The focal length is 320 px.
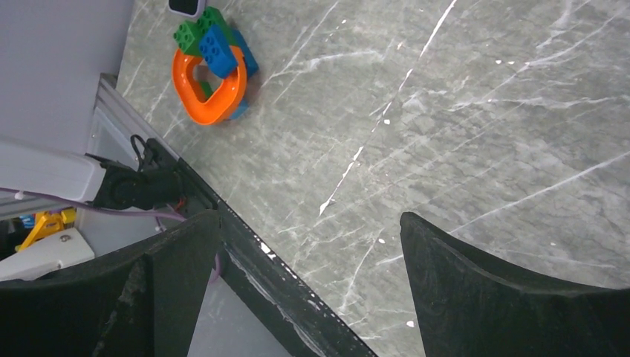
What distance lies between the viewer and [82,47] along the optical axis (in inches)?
23.41

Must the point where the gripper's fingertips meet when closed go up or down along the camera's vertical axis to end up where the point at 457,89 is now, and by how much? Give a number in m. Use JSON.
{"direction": "up", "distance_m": 0.107}

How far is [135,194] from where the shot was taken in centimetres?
47.9

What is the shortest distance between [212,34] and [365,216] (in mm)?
298

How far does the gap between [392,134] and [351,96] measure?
0.068m

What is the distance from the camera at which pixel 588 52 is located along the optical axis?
269 millimetres

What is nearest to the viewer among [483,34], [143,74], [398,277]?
[483,34]

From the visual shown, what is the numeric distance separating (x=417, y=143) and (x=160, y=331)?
0.311 m

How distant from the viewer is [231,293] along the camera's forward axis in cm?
54.6

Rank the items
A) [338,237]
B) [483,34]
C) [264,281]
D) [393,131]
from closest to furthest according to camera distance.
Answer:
[483,34] < [393,131] < [338,237] < [264,281]

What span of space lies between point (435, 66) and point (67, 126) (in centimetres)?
73.1

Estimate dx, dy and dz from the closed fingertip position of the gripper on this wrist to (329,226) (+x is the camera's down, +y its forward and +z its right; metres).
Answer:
(0.047, 0.279, 0.017)

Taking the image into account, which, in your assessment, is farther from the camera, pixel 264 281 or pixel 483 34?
pixel 264 281

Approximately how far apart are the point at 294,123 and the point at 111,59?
475 mm

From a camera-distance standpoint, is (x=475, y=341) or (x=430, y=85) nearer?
(x=475, y=341)

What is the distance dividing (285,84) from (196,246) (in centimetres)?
34.1

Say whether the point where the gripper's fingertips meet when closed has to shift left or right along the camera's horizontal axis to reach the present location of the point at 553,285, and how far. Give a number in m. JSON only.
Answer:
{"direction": "right", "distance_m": 0.055}

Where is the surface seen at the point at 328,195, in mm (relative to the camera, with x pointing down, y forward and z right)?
(25, 422, 9)

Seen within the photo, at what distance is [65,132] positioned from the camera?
672 mm

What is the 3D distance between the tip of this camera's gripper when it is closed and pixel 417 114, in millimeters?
243

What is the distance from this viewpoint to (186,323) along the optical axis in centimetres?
11.4

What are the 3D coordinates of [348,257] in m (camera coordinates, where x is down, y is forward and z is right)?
(0.105, 0.421, 0.036)

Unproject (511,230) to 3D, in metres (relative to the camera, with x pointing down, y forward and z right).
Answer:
(0.054, 0.318, 0.190)

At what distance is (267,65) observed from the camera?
0.439m

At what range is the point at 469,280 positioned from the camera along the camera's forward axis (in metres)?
0.080

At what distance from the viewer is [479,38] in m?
0.307

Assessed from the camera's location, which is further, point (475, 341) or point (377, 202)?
point (377, 202)
